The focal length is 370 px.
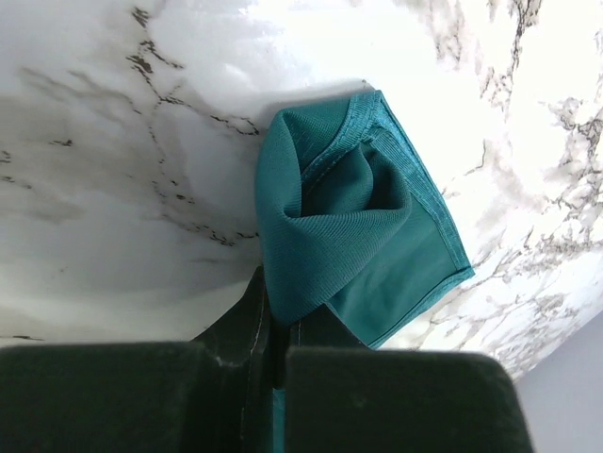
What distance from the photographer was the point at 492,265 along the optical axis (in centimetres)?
27.0

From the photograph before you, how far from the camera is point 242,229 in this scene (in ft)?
0.437

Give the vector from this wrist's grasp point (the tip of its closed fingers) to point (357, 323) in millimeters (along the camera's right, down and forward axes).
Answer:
(39, 37, 74)

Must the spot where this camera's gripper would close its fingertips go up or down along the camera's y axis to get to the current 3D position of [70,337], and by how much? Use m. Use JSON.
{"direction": "down", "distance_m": 0.018}

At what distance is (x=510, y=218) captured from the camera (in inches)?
9.17

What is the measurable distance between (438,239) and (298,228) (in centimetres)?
12.6

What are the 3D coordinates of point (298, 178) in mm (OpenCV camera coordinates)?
(-2, -16, 112)

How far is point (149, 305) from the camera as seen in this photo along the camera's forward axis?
136 millimetres

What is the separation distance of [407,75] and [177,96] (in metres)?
0.075

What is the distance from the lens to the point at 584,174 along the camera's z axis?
0.797ft

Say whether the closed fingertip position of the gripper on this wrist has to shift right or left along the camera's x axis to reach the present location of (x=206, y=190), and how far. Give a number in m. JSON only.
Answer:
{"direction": "left", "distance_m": 0.024}

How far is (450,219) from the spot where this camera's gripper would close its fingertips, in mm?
95

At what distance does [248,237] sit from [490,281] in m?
0.231

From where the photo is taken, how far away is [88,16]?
0.076 metres

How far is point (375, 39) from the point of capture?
10.9 centimetres

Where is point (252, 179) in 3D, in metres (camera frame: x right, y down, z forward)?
(-0.017, -0.017, 0.121)

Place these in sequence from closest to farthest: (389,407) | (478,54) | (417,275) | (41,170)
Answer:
1. (389,407)
2. (41,170)
3. (478,54)
4. (417,275)

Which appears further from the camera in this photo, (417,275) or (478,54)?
(417,275)

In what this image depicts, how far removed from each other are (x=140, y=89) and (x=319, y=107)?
0.168ft

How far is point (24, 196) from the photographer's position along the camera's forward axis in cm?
9.2

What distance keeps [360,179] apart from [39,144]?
9.0 centimetres

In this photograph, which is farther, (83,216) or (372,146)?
(372,146)

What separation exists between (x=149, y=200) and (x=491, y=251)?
227mm

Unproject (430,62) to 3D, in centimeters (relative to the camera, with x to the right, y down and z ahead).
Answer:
(4.3, -5.7, 12.4)

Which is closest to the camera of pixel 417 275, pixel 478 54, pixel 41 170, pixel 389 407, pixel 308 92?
pixel 389 407

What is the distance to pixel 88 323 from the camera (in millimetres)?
128
